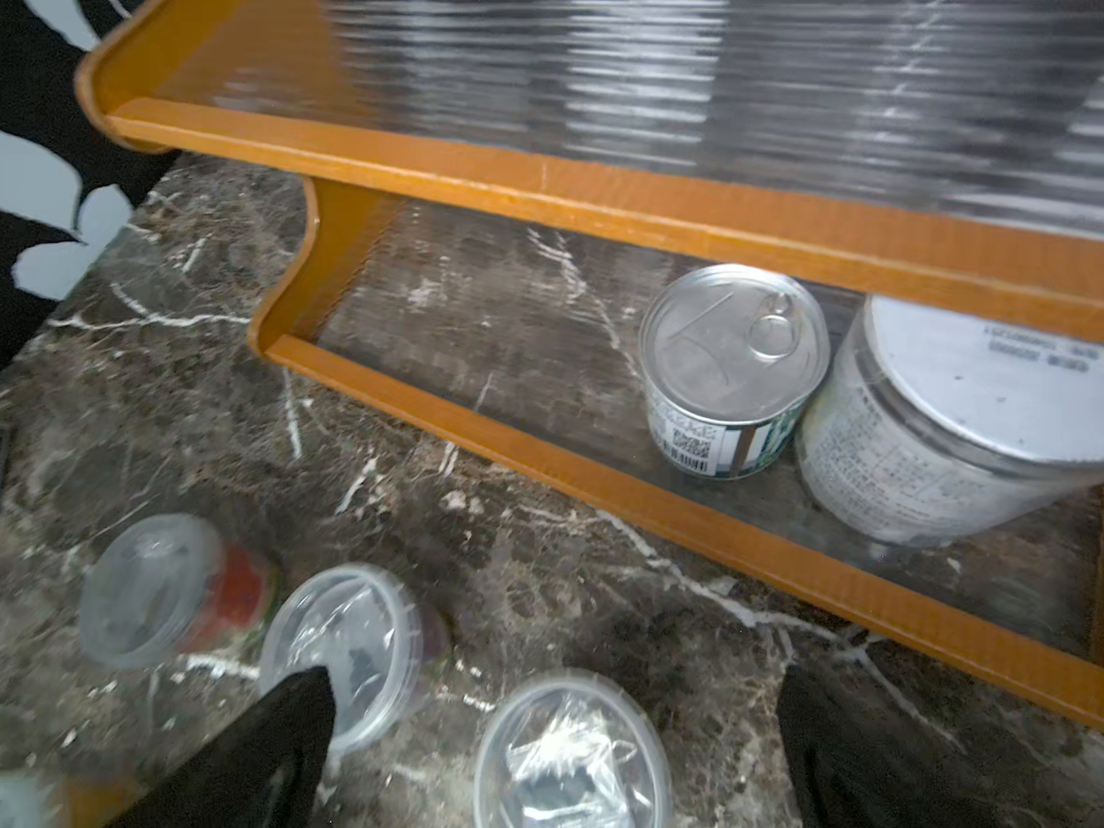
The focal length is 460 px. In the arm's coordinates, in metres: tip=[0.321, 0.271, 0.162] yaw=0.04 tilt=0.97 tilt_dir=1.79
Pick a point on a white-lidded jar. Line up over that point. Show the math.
White-lidded jar: pixel (966, 418)
Spot straight below the gripper: (608, 688)
Gap right in the picture ≈ 0.109 m
Gap up in the picture ≈ 0.062 m
Picture right, in the arm's axes = (cos(yaw), sin(yaw)) = (cos(0.04), sin(0.04)) = (0.999, 0.040)
Picture up, in the arm's axes = (-sin(yaw), cos(yaw)) = (-0.040, 0.999)
Move = gap right × picture right + gap up × picture up = 0.109 × (0.999, 0.040) + 0.062 × (-0.040, 0.999) = (0.106, 0.066) m
New position = tip + move = (0.321, 0.271) + (0.106, 0.066) = (0.427, 0.337) m
Length of the move = √(0.106² + 0.066²) = 0.125 m
Lined up already (within 0.02 m)? 0.125 ≥ 0.02, so no
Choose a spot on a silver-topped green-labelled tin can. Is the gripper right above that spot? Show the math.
Silver-topped green-labelled tin can: pixel (731, 334)
Spot straight below the gripper: (608, 688)
Gap right in the picture ≈ 0.061 m
Gap up in the picture ≈ 0.124 m
Picture right, in the arm's axes = (cos(yaw), sin(yaw)) = (cos(0.04), sin(0.04)) = (0.999, 0.040)
Picture up, in the arm's axes = (-sin(yaw), cos(yaw)) = (-0.040, 0.999)
Move = gap right × picture right + gap up × picture up = 0.061 × (0.999, 0.040) + 0.124 × (-0.040, 0.999) = (0.056, 0.126) m
New position = tip + move = (0.321, 0.271) + (0.056, 0.126) = (0.377, 0.397) m
Length of the move = √(0.056² + 0.126²) = 0.138 m
Lined up (within 0.02 m)? 0.138 ≥ 0.02, so no
